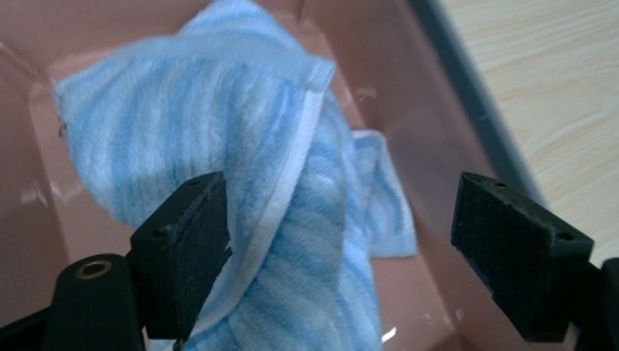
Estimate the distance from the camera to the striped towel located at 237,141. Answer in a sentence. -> The camera is separated from the striped towel located at 237,141 by 131 mm.
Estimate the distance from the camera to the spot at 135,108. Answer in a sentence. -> The camera is separated from the spot at 135,108 by 154 mm.
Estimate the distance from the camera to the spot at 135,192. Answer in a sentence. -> The camera is separated from the spot at 135,192 by 148 mm.
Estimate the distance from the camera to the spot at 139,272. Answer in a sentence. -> The camera is separated from the spot at 139,272 by 67 mm.
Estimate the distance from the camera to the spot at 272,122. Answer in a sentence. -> The camera is separated from the spot at 272,122 by 128 mm.
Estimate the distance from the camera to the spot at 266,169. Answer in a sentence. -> The camera is separated from the spot at 266,169 by 124 mm.
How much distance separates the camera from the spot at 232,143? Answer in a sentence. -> The spot at 232,143 appears at a camera distance of 133 mm.
